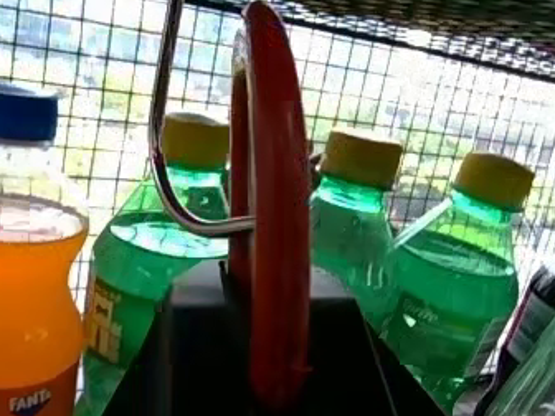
Operator: Would the spot at pixel 52,385 be farther from the viewpoint than the spot at pixel 448,222?
Robot: no
Operator: How much more remote from the camera is the spot at pixel 190,129 than the spot at pixel 166,319? Report lengths in millimeters. Reply in plain English.
Robot: Close to 167 mm.
Operator: How much distance separates the camera from the spot at pixel 375,146? Report lengths in millimeters. Reply in plain English.
Robot: Close to 266 mm.
Operator: Order the spot at pixel 283,164 and the spot at pixel 494,291 by distance to the camera: which is closest? Reply in plain English.
Robot: The spot at pixel 283,164 is closer to the camera.
Operator: Not the pixel distance, the real one: how far is the spot at pixel 283,164 from the spot at pixel 448,222? Report lengths in millimeters. Reply in plain English.
Robot: Somewhere around 251 mm.
Operator: The spot at pixel 190,129 from the spot at pixel 494,291, distance? Report lengths in millimeters. Reply in plain English.
Robot: Roughly 156 mm in a straight line.
